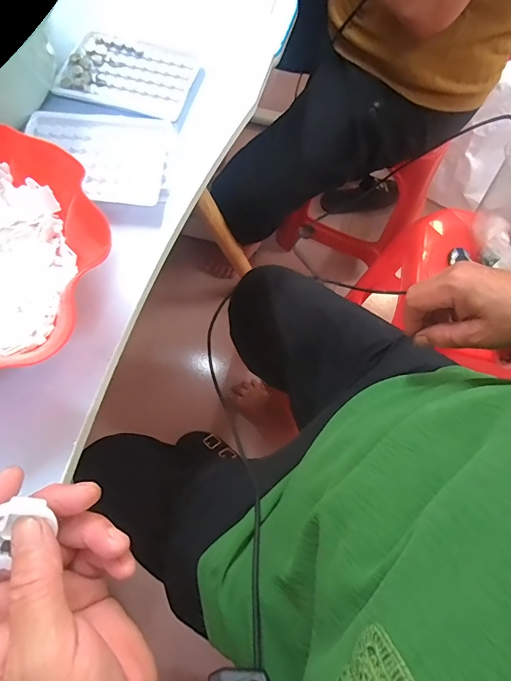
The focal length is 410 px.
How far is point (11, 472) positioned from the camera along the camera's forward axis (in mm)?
197

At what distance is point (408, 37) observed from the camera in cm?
56.4

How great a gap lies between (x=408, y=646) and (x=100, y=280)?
31.3cm

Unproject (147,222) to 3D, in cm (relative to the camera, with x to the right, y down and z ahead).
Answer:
(-9.5, -10.4, 36.5)

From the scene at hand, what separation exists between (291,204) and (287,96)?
0.711m

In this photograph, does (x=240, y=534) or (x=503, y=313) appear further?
(x=240, y=534)

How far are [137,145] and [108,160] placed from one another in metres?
0.029

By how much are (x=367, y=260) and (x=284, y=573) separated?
895 millimetres

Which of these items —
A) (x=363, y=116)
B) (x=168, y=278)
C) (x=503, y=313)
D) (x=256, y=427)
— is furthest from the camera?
(x=168, y=278)

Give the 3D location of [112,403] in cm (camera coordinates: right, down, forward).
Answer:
(-34.7, 15.3, 99.5)

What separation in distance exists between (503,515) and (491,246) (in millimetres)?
555

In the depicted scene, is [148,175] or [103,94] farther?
[103,94]

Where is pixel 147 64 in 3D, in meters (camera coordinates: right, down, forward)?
(-0.110, -0.283, 0.421)

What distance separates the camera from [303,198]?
79.9 cm

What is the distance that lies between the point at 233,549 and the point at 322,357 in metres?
0.256

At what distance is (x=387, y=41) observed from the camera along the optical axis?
591 millimetres

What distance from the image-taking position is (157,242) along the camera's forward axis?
0.361 meters

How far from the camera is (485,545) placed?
168 mm

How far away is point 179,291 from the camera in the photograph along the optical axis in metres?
1.108

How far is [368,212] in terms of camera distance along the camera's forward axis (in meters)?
1.213

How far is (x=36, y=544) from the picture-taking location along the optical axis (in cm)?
18.1

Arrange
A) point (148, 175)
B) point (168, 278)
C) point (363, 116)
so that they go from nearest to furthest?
1. point (148, 175)
2. point (363, 116)
3. point (168, 278)

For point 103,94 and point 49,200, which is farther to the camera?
point 103,94
